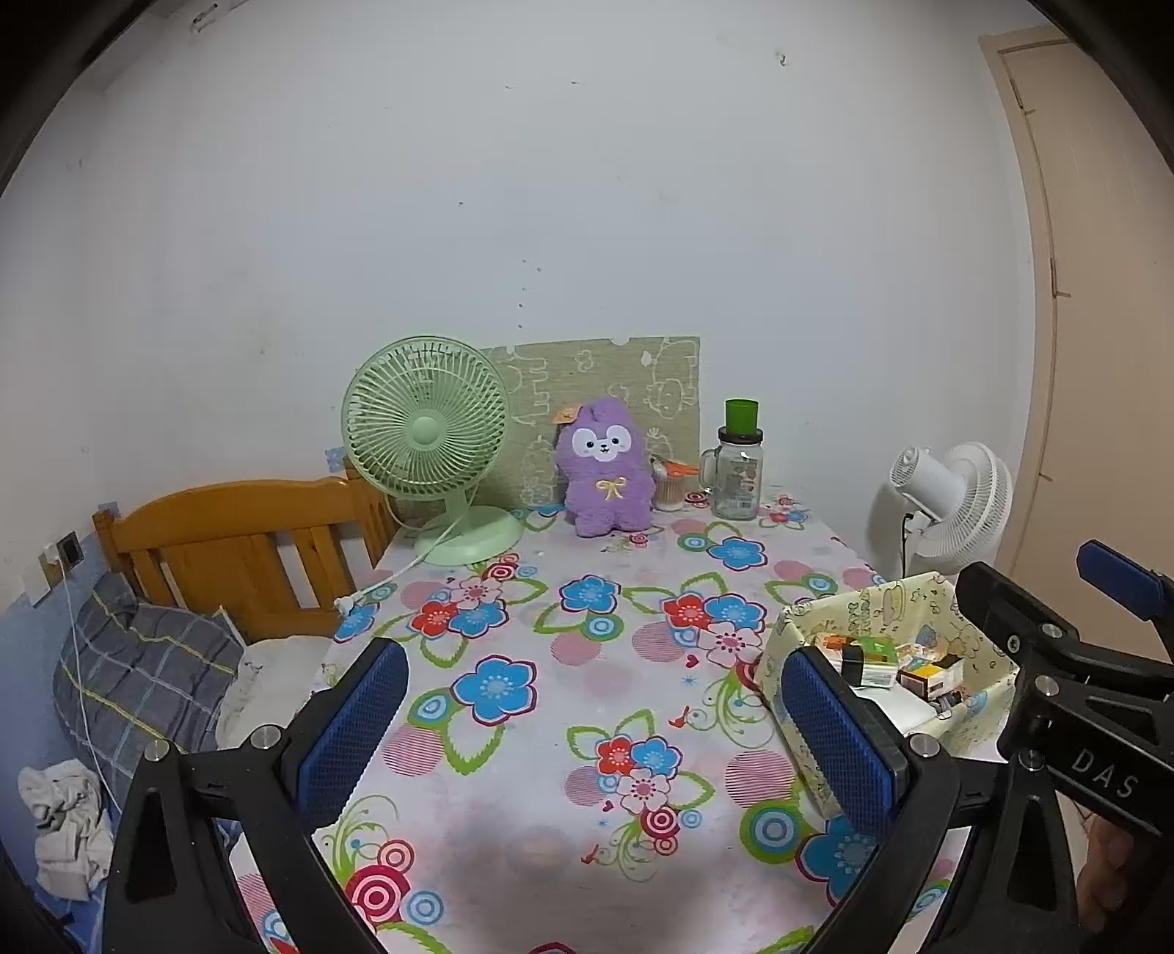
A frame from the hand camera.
Is the purple plush toy more than 30 centimetres in width?
1. Yes 2. No
2.

I need to know which is nearer the camera, the green desk fan or the green lid.
1. the green desk fan 2. the green lid
1.

Which is the far one, the flowered table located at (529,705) or the purple plush toy?
1. the purple plush toy 2. the flowered table
1.

How far off is the box from whoever took this picture?
1. 27.5 centimetres 2. 17.3 centimetres
1.

